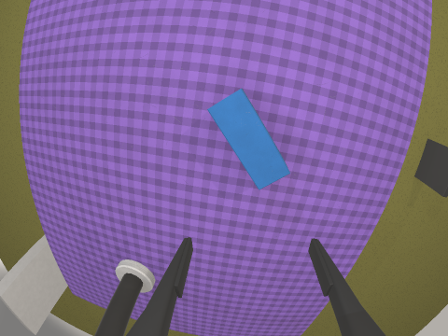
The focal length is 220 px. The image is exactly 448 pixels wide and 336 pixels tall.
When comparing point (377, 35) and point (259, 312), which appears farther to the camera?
point (259, 312)

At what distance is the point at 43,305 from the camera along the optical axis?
147.8 cm

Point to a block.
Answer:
(249, 139)

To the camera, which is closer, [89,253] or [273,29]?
[273,29]

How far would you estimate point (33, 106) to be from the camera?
0.299m

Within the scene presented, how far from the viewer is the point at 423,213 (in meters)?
1.289

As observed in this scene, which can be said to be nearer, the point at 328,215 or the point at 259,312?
the point at 328,215

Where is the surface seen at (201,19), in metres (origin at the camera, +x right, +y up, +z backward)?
(-0.033, 0.191, -0.234)

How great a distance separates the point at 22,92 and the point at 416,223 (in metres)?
2.428

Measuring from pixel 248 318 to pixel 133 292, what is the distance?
0.929 feet

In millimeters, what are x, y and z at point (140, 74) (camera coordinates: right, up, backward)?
(-117, 128, -267)

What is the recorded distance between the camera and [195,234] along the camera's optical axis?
0.354 metres

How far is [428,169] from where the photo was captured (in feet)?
3.399

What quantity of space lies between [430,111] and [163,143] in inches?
68.13

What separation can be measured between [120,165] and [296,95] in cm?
27.9

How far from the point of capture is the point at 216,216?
1.103 ft

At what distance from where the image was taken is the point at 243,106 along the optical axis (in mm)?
222

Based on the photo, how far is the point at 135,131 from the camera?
298mm
